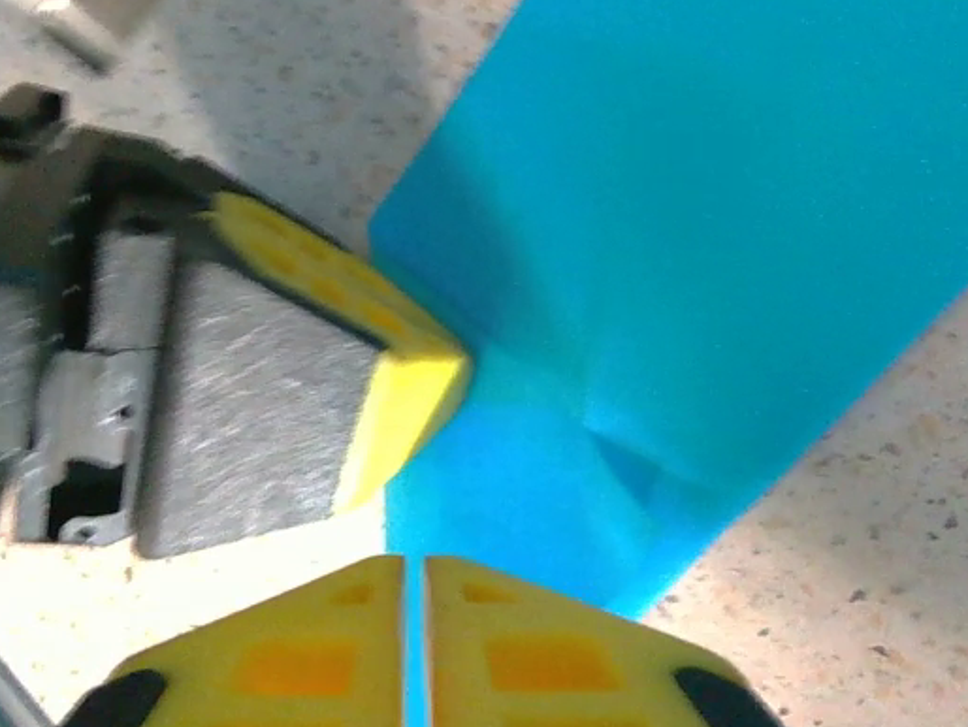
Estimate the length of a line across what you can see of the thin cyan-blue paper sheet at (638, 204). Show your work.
True size ≈ 9.8 cm
Opposite edges: (465, 88), (884, 368)
Apparent size = √((884 − 465)² + (368 − 88)²) = 504 px
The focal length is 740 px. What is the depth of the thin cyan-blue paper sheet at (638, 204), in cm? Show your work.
Distance from the camera = focal length × true size ÷ apparent size = 740 × 9.8 ÷ 504 = 14.4 cm
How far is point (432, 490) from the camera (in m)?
0.165
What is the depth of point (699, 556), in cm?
13.6
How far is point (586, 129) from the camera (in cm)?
14.9
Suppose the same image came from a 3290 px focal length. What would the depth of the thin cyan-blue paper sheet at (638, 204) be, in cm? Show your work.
Distance from the camera = focal length × true size ÷ apparent size = 3290 × 9.8 ÷ 504 = 64.0 cm
